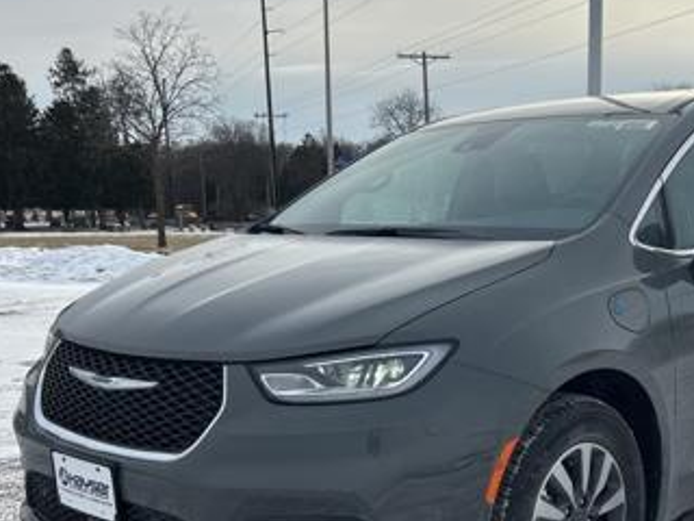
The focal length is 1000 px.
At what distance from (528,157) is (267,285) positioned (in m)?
1.31

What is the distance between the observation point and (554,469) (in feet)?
9.27

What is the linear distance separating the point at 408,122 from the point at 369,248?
73.7 m

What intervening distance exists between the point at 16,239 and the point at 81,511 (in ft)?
142

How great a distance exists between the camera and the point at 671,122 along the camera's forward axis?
12.1 feet

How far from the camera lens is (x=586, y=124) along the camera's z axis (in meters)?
3.99

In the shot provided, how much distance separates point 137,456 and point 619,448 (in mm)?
1433

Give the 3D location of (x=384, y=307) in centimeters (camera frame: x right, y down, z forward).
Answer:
(11, 13, 278)

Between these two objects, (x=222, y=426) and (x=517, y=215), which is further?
(x=517, y=215)

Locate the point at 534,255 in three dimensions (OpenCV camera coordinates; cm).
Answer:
(58, -2, 306)

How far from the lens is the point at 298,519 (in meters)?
2.57

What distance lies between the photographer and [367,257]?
3318 millimetres

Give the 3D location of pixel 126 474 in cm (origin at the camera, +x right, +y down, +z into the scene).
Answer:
(-60, 59, 280)

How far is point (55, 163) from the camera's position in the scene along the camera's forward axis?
265 feet

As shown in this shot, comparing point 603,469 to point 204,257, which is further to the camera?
point 204,257

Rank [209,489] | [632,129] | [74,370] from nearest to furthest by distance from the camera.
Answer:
[209,489], [74,370], [632,129]

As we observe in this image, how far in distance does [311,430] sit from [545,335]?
2.44 ft

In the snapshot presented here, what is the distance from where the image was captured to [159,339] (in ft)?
9.54

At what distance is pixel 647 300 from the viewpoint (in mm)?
3159

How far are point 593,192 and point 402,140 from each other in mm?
1520

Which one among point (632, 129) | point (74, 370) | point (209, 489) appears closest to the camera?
point (209, 489)

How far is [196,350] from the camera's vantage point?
110 inches
